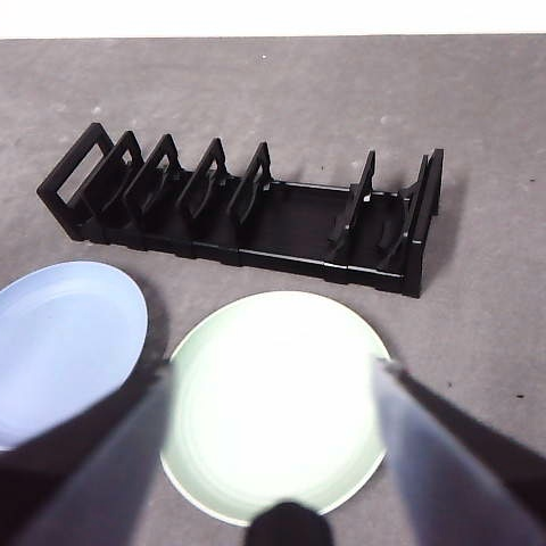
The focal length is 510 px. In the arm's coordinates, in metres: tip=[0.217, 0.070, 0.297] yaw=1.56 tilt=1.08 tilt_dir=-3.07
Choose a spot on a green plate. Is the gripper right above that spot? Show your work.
Green plate: pixel (273, 405)
Going straight down, the gripper lands: below the picture
Gap right in the picture ~ -0.048 m
Gap up in the picture ~ 0.127 m
Picture right, in the arm's axes = (cos(yaw), sin(yaw)) = (cos(1.56), sin(1.56)) = (0.011, 1.000)
Picture up, in the arm's axes = (-sin(yaw), cos(yaw)) = (-1.000, 0.011)
Move = gap right * picture right + gap up * picture up = -0.048 * (0.011, 1.000) + 0.127 * (-1.000, 0.011) = (-0.128, -0.047) m
New position = tip + move = (0.217, 0.070) + (-0.128, -0.047) = (0.089, 0.023) m
Length of the move = sqrt((-0.128)**2 + (-0.047)**2) = 0.136 m
Lined up (within 0.02 m)? 0.136 >= 0.02, so no
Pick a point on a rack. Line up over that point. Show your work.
Rack: pixel (249, 211)
Going straight down, the gripper lands: below the picture
Gap right in the picture ~ -0.072 m
Gap up in the picture ~ 0.334 m
Picture right, in the arm's axes = (cos(yaw), sin(yaw)) = (cos(1.56), sin(1.56)) = (0.011, 1.000)
Picture up, in the arm's axes = (-sin(yaw), cos(yaw)) = (-1.000, 0.011)
Move = gap right * picture right + gap up * picture up = -0.072 * (0.011, 1.000) + 0.334 * (-1.000, 0.011) = (-0.335, -0.068) m
New position = tip + move = (0.217, 0.070) + (-0.335, -0.068) = (-0.118, 0.002) m
Length of the move = sqrt((-0.335)**2 + (-0.068)**2) = 0.342 m
Lined up before the move (within 0.02 m)? 0.342 >= 0.02, so no
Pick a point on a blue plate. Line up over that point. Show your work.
Blue plate: pixel (46, 350)
Going straight down, the gripper lands: below the picture
Gap right in the picture ~ -0.276 m
Gap up in the picture ~ 0.202 m
Picture right, in the arm's axes = (cos(yaw), sin(yaw)) = (cos(1.56), sin(1.56)) = (0.011, 1.000)
Picture up, in the arm's axes = (-sin(yaw), cos(yaw)) = (-1.000, 0.011)
Move = gap right * picture right + gap up * picture up = -0.276 * (0.011, 1.000) + 0.202 * (-1.000, 0.011) = (-0.205, -0.274) m
New position = tip + move = (0.217, 0.070) + (-0.205, -0.274) = (0.012, -0.204) m
Length of the move = sqrt((-0.205)**2 + (-0.274)**2) = 0.342 m
Lined up before the move (within 0.02 m)? 0.342 >= 0.02, so no
